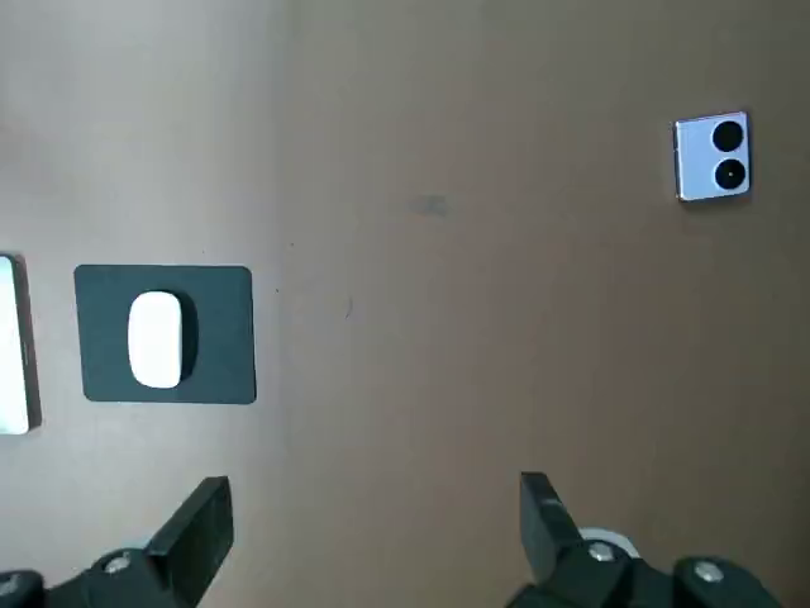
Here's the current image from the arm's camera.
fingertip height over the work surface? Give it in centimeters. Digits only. 41.1
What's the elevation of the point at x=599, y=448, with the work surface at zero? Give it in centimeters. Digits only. 0.0
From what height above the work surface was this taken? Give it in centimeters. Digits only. 55.8
